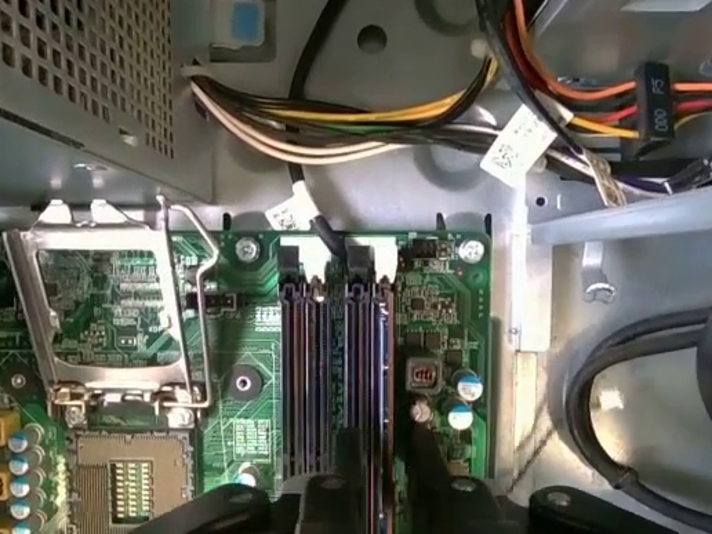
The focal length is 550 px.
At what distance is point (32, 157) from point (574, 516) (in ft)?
0.399

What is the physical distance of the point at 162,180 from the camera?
0.450ft

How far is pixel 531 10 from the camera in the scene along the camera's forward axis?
0.134m

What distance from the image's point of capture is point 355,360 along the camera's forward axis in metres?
0.163

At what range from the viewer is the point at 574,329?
7.52 inches

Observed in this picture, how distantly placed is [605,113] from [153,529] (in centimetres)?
15.4

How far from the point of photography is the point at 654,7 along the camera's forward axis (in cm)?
12.4

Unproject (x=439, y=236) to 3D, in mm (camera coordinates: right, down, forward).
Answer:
(27, -10, 177)

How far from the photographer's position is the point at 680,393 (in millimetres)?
194

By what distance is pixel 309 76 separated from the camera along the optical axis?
18.4cm

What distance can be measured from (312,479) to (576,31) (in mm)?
124

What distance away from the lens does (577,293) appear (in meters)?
0.191

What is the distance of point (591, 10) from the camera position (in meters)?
0.124

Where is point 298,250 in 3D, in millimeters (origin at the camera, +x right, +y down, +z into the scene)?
(-17, -5, 159)

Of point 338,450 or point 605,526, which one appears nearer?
point 605,526

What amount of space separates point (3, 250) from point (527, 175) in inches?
6.76

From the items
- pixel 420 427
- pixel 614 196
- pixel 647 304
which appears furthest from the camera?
pixel 647 304

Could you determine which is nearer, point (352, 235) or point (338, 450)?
point (338, 450)

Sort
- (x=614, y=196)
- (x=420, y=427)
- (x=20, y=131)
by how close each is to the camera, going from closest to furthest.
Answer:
(x=20, y=131), (x=614, y=196), (x=420, y=427)

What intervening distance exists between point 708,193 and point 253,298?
0.127 meters

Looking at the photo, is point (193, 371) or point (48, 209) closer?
point (48, 209)

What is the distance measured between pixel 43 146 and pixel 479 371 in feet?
0.449

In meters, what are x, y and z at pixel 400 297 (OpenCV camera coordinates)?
(0.014, 0.010, 0.175)
